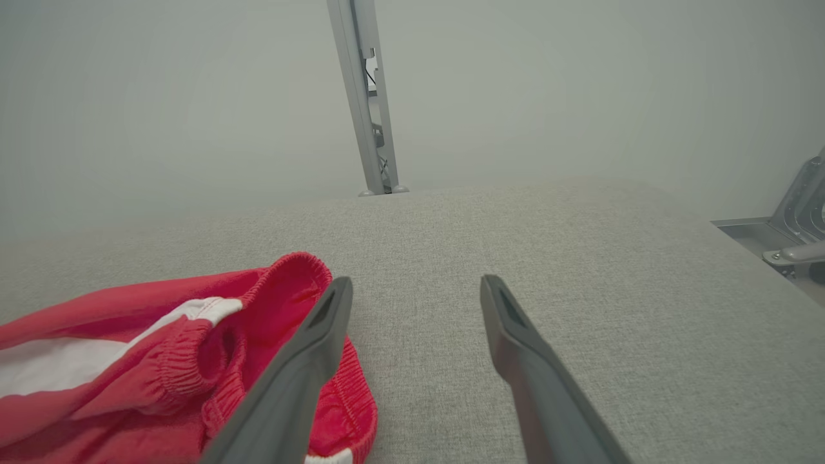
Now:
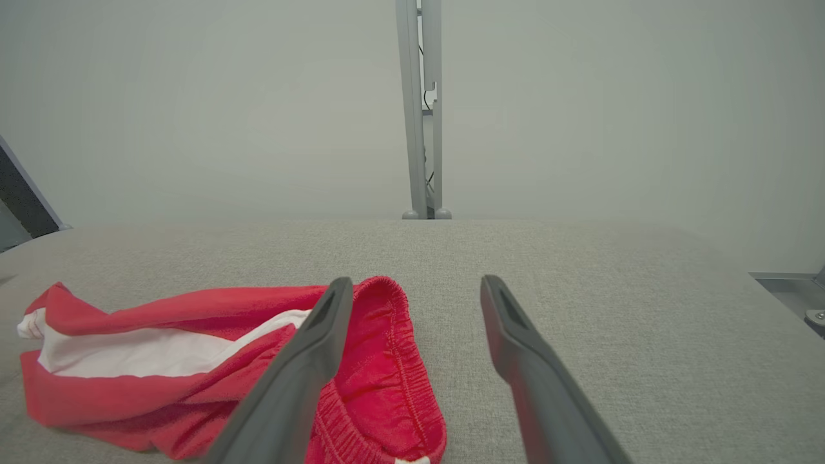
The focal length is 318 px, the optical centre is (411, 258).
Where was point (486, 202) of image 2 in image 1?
[443, 174]
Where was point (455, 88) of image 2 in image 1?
[396, 54]
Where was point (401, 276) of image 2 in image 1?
[342, 254]
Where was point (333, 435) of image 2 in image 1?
hidden
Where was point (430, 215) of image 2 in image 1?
[389, 194]
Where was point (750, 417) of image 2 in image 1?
[711, 360]
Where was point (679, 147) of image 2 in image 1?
[629, 100]
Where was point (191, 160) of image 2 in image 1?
[120, 159]
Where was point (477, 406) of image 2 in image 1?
[419, 384]
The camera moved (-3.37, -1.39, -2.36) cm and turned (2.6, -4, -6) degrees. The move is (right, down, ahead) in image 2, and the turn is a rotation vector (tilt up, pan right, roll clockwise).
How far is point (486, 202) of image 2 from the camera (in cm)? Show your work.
Same point in image 1: (443, 174)
Lens distortion: small
Corrected for the turn = (443, 174) rotated by (-2.6, 4, 6) degrees = (473, 193)
Shift in x = 473 − 486 = -13 px
Pixels from centre = 473 − 411 = 62 px
Depth = (focal length × move right − pixels from centre × move ahead) ÷ shift = (318 × (-3.37) − 62 × (-2.36)) ÷ (-13) = (-1071.66 − (-146.32)) ÷ (-13) = -925.34 ÷ (-13) = 71.2 cm
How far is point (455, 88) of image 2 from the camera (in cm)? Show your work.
Same point in image 1: (396, 54)
Lens distortion: small
Corrected for the turn = (396, 54) rotated by (-2.6, 4, 6) degrees = (438, 74)
Shift in x = 438 − 455 = -17 px
Pixels from centre = 438 − 411 = 27 px
Depth = (focal length × move right − pixels from centre × move ahead) ÷ shift = (318 × (-3.37) − 27 × (-2.36)) ÷ (-17) = (-1071.66 − (-63.72)) ÷ (-17) = -1007.94 ÷ (-17) = 59.3 cm
